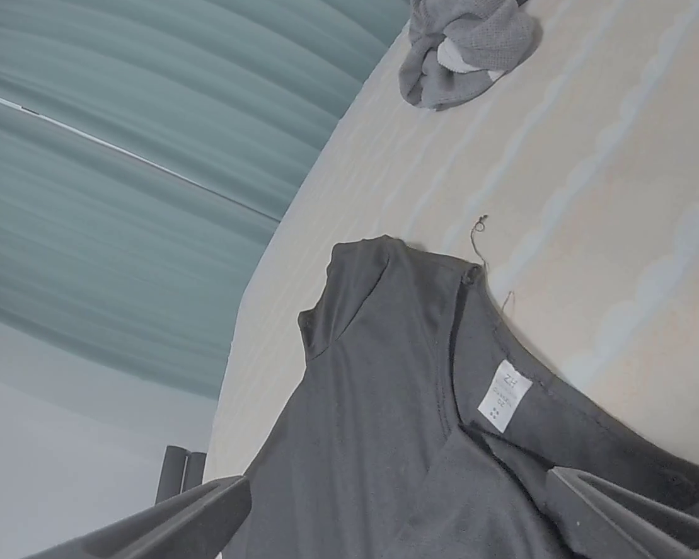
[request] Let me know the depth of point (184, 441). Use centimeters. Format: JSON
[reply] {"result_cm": 204.2}
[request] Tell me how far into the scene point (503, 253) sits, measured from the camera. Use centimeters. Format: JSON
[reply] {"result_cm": 19.4}
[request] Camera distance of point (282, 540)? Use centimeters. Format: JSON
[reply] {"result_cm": 28.7}
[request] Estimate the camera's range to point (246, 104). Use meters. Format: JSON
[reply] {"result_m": 1.366}
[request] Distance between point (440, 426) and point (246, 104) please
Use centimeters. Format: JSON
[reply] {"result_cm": 156.5}
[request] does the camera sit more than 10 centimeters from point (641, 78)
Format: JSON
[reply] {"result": true}
